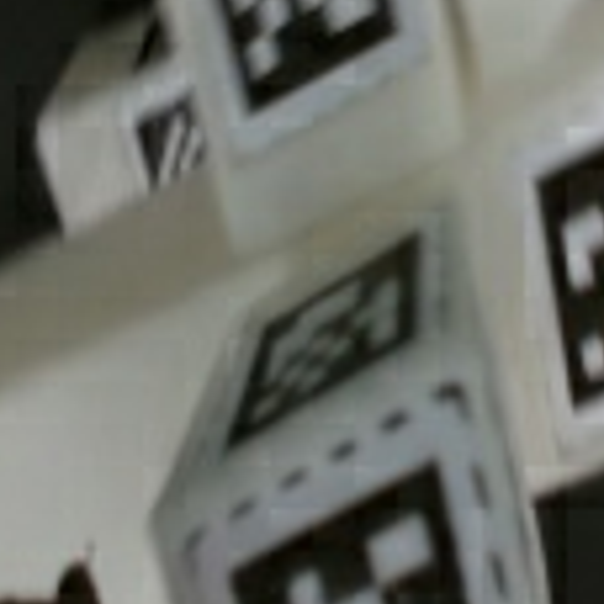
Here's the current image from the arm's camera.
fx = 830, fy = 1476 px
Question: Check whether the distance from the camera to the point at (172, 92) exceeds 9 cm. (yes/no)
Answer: Yes.

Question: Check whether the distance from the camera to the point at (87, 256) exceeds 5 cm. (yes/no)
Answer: Yes.

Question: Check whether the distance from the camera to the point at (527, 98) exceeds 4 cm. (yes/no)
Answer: Yes.

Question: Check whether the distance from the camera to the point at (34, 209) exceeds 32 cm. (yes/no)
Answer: No.

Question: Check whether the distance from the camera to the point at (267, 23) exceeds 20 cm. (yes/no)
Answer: No.

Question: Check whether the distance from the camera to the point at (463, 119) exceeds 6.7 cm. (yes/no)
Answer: Yes.

